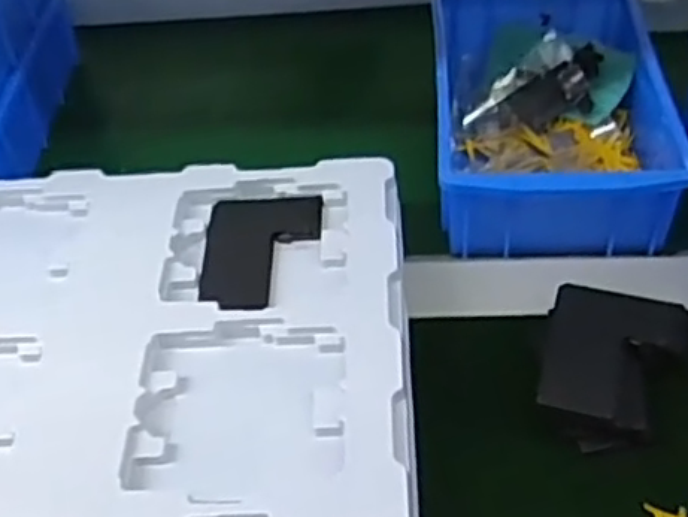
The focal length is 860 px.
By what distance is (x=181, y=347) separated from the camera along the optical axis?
1.352ft

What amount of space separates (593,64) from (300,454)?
1.081ft

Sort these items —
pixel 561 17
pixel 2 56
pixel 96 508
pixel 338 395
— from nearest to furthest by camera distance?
1. pixel 96 508
2. pixel 338 395
3. pixel 2 56
4. pixel 561 17

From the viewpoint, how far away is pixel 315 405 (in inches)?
14.91

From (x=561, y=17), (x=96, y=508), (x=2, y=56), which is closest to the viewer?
(x=96, y=508)

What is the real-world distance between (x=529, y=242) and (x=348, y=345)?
0.452ft

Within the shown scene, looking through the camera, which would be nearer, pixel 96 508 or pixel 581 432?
pixel 96 508

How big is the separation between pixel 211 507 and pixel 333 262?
0.473 feet

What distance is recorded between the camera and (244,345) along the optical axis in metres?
0.41

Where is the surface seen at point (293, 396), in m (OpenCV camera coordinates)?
(-0.023, 0.062, 0.385)

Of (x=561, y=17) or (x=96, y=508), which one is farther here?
(x=561, y=17)

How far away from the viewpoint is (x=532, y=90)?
1.789ft

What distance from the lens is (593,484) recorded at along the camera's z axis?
379 millimetres

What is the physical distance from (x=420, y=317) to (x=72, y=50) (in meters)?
0.36

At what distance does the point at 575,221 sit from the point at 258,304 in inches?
7.03

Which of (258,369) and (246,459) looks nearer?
(246,459)

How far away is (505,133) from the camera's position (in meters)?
0.54

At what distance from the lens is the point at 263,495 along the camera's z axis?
13.73 inches

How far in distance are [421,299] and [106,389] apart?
168 millimetres

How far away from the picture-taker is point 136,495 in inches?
13.73

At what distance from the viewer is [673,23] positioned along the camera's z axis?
0.66 meters

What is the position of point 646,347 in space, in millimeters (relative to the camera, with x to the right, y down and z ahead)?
(144, 42, 399)

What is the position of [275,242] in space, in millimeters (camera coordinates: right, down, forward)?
(-36, -8, 456)
